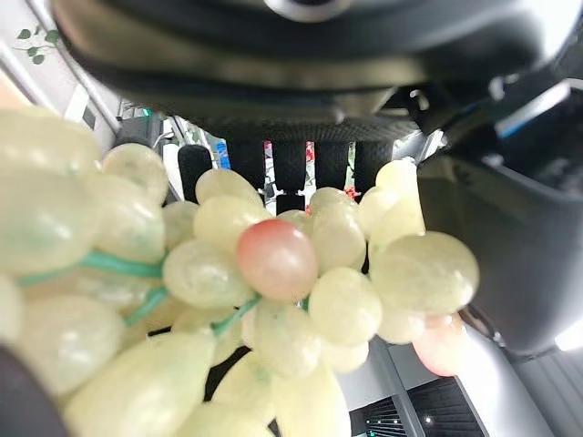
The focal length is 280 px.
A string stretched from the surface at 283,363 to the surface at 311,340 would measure 0.4 inches.
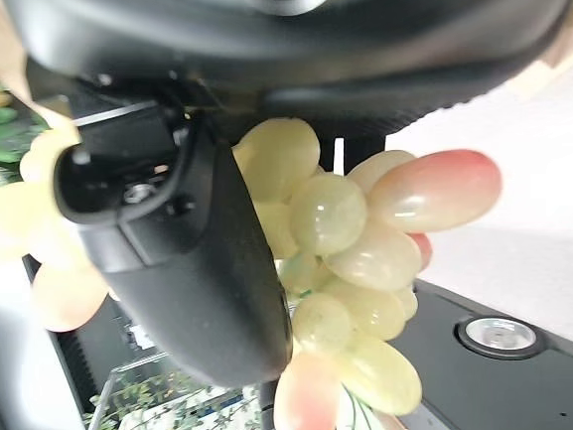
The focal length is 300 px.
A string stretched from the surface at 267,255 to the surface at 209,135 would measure 1.5 inches.
